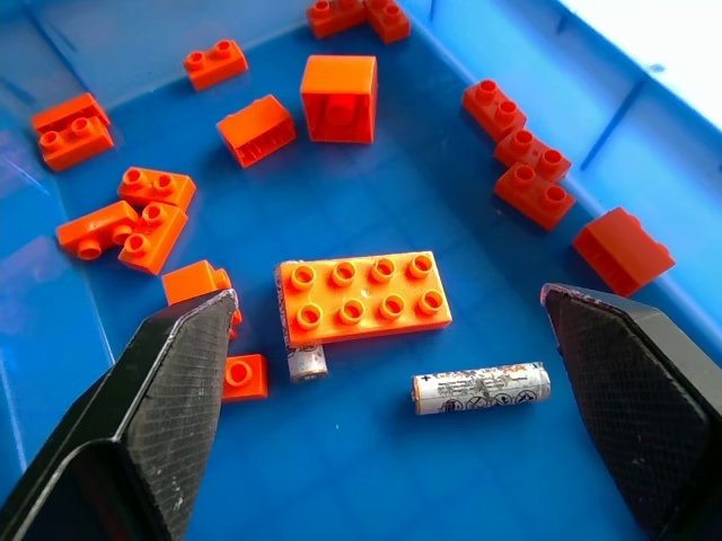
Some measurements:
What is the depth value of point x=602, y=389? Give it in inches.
3.1

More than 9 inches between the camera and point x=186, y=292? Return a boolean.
False

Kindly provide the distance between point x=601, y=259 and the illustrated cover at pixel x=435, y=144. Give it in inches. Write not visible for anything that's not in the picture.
not visible

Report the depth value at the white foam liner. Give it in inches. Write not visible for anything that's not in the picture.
not visible

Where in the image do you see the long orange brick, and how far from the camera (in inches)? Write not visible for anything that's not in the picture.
x=361, y=295, 6.5 inches

